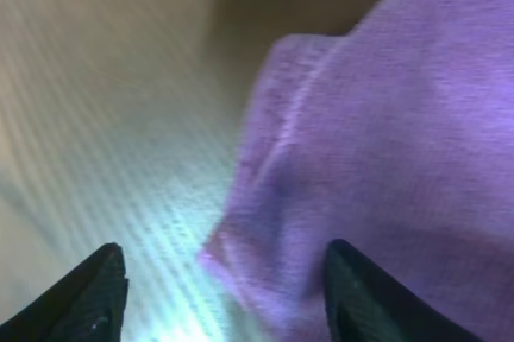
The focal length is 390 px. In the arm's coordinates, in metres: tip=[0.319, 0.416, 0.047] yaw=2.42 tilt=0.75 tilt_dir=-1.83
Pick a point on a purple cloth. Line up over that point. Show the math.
Purple cloth: pixel (420, 153)
Going straight down, the gripper lands at: (273, 254)
Offset right in the picture: about 0.049 m
Offset up in the picture: about 0.029 m
Picture right, in the arm's axes = (cos(yaw), sin(yaw)) = (cos(2.42), sin(2.42)) = (-0.751, 0.661)
Picture up, in the arm's axes = (-sin(yaw), cos(yaw)) = (-0.661, -0.751)
Move = offset right * picture right + offset up * picture up = 0.049 * (-0.751, 0.661) + 0.029 * (-0.661, -0.751) = (-0.056, 0.011) m
New position = tip + move = (0.319, 0.416) + (-0.056, 0.011) = (0.263, 0.427) m
Length of the move = sqrt((-0.056)^2 + 0.011^2) = 0.057 m
Lined up already (within 0.02 m)? 0.057 >= 0.02, so no
